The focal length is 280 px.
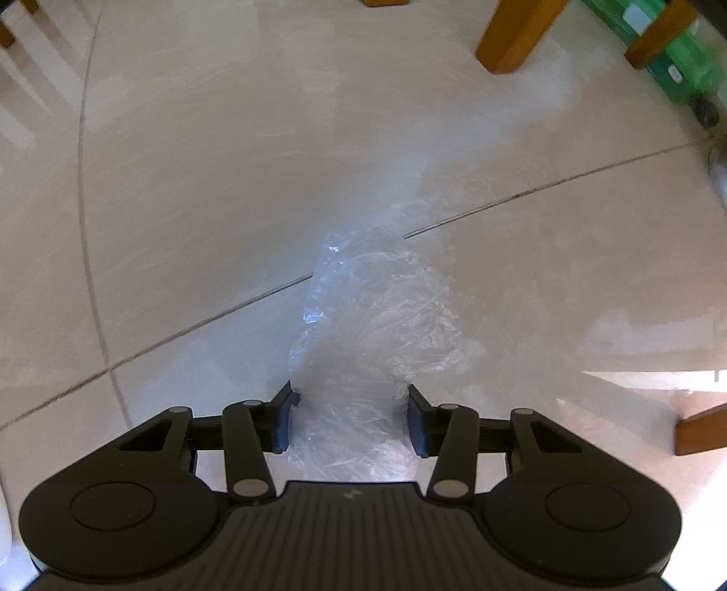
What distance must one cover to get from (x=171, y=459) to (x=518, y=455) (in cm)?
10.0

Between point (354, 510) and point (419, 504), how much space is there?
0.01 metres

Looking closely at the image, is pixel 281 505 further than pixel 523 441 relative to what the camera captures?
No

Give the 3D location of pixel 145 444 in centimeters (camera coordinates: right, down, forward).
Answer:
(-7.3, 4.8, 6.4)

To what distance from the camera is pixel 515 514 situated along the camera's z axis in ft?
0.14

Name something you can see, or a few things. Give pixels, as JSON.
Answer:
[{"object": "tiled floor", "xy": [205, 182]}]

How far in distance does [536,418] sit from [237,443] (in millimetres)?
98

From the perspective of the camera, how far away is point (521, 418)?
82mm

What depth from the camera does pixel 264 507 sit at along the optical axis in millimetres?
46

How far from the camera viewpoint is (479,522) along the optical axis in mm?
42

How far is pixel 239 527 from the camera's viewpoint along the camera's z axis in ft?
0.13

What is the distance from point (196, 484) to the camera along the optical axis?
5.0cm

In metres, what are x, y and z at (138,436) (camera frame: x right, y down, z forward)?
(-0.075, 0.045, 0.063)

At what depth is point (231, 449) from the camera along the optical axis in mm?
65

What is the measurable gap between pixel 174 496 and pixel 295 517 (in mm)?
30

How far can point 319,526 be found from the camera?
0.04 metres

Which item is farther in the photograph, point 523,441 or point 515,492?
point 523,441
